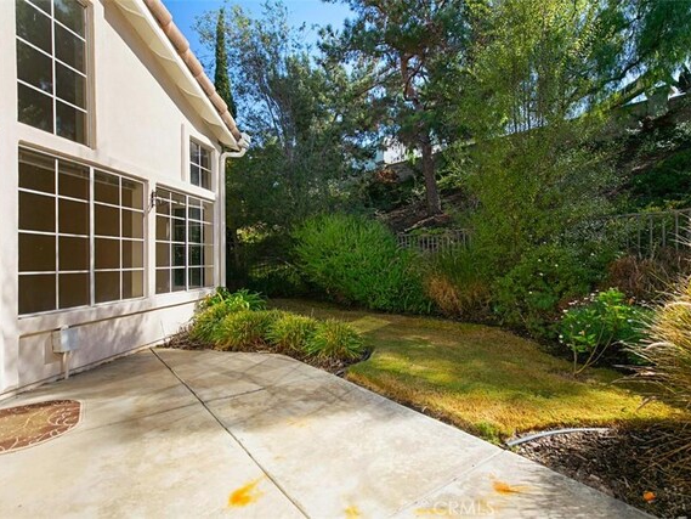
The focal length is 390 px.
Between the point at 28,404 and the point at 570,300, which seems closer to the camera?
the point at 28,404

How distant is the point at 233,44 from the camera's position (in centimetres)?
1205

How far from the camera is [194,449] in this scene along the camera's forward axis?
114 inches

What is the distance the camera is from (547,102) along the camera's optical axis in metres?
6.54

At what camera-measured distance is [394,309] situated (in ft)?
28.3

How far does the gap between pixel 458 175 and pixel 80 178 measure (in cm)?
622

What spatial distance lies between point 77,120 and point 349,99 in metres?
9.46

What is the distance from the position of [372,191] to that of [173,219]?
12.6 metres

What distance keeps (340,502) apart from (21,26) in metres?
5.93

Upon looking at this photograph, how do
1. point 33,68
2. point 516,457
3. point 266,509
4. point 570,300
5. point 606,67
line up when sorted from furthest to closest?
point 606,67, point 570,300, point 33,68, point 516,457, point 266,509

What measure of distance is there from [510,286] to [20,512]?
21.0 ft

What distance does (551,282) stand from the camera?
20.7 feet

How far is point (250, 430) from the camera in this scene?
10.4ft

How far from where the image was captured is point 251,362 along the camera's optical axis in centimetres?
521

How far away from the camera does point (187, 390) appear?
418 centimetres

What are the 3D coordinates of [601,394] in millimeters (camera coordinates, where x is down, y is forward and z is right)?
(1264, 3703, 2404)

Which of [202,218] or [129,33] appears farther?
[202,218]

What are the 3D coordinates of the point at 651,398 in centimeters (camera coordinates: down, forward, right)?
(104, 296, 229)

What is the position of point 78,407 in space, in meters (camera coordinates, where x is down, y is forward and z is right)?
(1.42, 3.78, -2.56)

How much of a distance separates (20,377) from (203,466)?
2970mm

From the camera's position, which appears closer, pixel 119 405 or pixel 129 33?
pixel 119 405

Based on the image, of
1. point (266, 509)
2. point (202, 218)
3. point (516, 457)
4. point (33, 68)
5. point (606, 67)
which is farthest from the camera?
point (606, 67)

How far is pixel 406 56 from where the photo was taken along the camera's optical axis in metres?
13.3
